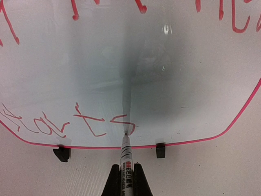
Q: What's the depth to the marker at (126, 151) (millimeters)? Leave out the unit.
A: 114
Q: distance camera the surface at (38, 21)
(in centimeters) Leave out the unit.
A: 7
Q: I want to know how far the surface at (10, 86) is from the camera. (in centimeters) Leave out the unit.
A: 10
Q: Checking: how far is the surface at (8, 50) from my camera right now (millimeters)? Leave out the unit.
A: 77
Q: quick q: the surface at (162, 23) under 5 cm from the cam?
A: No
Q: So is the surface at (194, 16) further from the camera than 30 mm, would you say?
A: Yes
